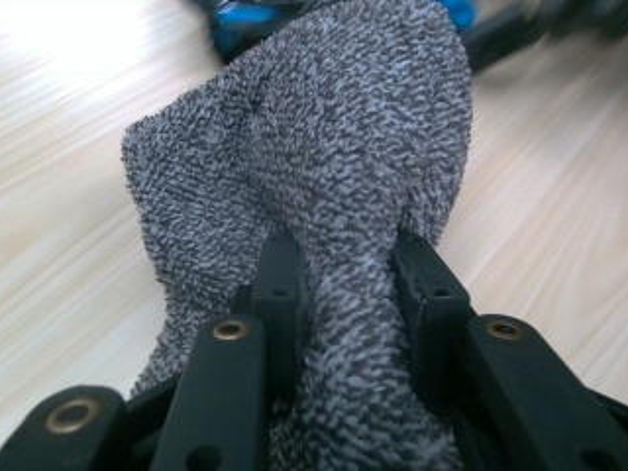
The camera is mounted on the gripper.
**Question:** Please identify which of the spot at pixel (238, 220) and the spot at pixel (536, 265) is nearest the camera.
**Answer:** The spot at pixel (238, 220).

**Question:** Please identify which of the spot at pixel (570, 161) and the spot at pixel (617, 52) is nearest the camera.
**Answer:** The spot at pixel (570, 161).

**Question:** Please identify which of the spot at pixel (283, 112) and the spot at pixel (542, 73) is nearest the camera.
**Answer:** The spot at pixel (283, 112).

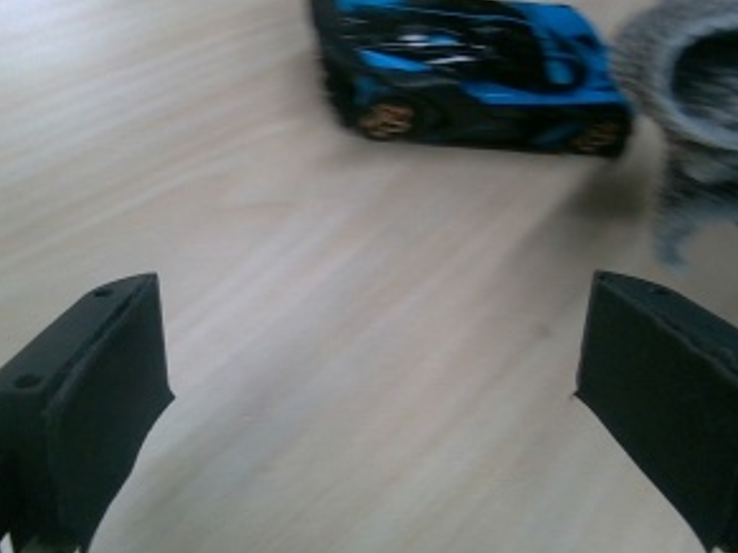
**Question:** Please identify which of the spot at pixel (589, 488) and the spot at pixel (716, 39) is nearest the camera.
**Answer:** The spot at pixel (716, 39).

**Question:** Please identify which of the spot at pixel (670, 399) and the spot at pixel (211, 379) is nearest the camera.
**Answer:** The spot at pixel (670, 399).

**Question:** Please identify which of the spot at pixel (181, 450) and the spot at pixel (414, 422) is nearest the camera.
**Answer:** The spot at pixel (181, 450).

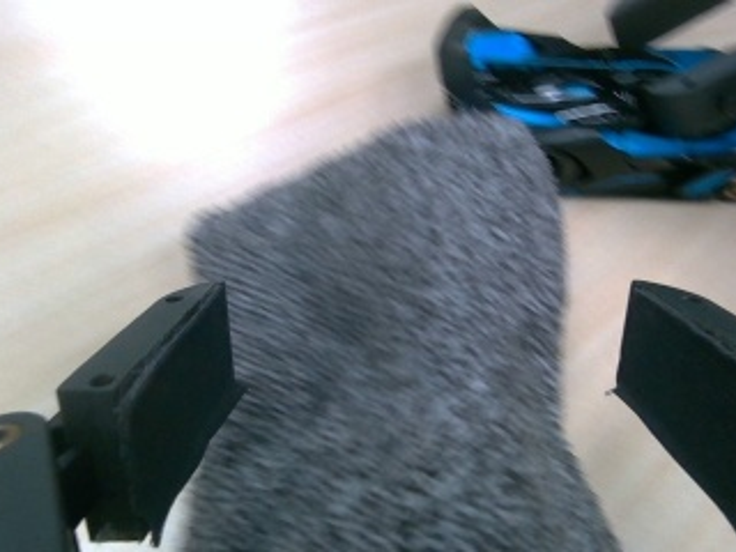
**Question:** Please identify which of the spot at pixel (311, 102) and the spot at pixel (221, 493) is nearest the camera.
**Answer:** The spot at pixel (221, 493).

**Question:** Please identify which of the spot at pixel (679, 162) and the spot at pixel (159, 74) is nearest the camera.
**Answer:** The spot at pixel (679, 162).

**Question:** Please identify which of the spot at pixel (235, 127) and the spot at pixel (364, 451) is nearest the camera.
**Answer:** The spot at pixel (364, 451).

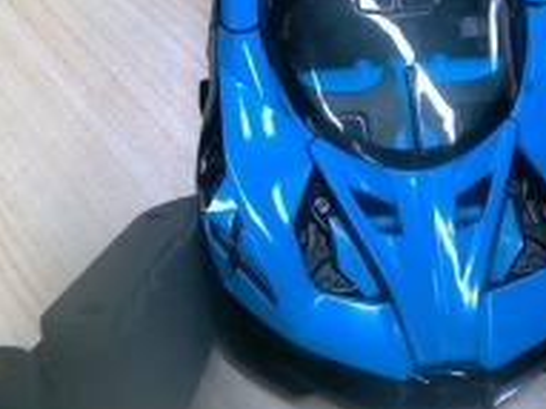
**Question:** Please identify which of the spot at pixel (195, 124) and the spot at pixel (284, 75) is nearest the camera.
**Answer:** The spot at pixel (284, 75).

**Question:** Please identify which of the spot at pixel (50, 35) and the spot at pixel (247, 147) is nearest the camera.
**Answer:** The spot at pixel (247, 147).

